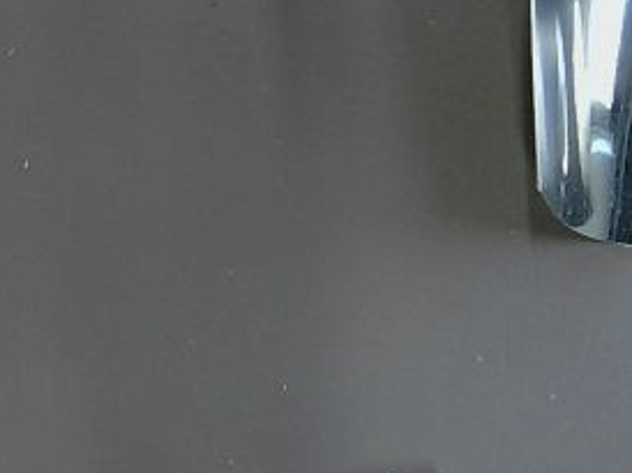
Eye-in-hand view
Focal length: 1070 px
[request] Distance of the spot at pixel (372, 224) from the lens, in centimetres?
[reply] 38.0
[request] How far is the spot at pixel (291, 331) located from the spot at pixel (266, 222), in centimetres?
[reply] 3.9
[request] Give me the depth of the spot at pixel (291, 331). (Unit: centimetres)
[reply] 38.1
